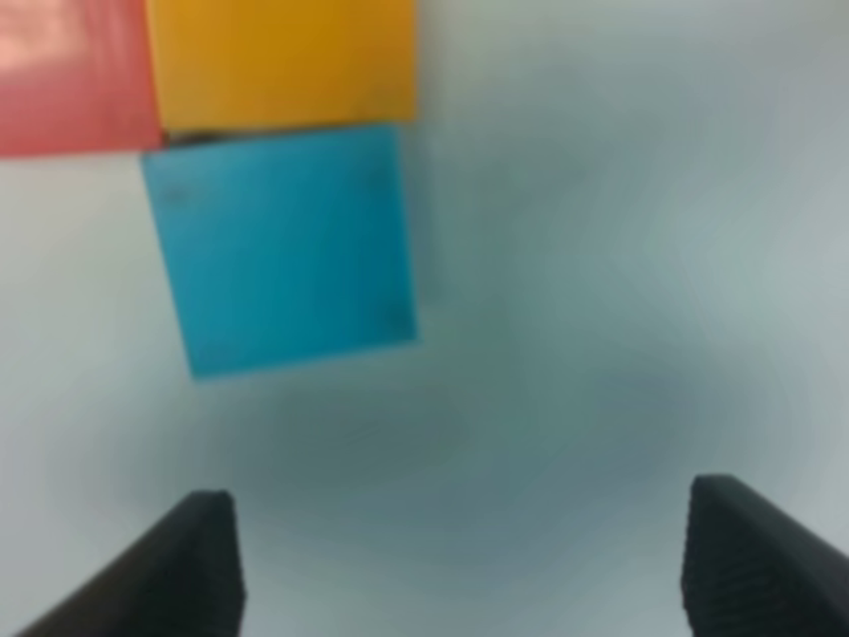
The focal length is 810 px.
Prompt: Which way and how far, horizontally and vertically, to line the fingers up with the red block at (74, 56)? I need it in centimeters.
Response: 5.2cm left, then 6.4cm up.

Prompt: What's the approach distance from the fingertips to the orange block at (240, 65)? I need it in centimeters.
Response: Around 2.7cm.

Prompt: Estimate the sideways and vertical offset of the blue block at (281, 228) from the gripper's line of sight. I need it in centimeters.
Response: 2.5cm left, then 3.8cm up.

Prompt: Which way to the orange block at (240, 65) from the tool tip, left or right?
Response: Left.

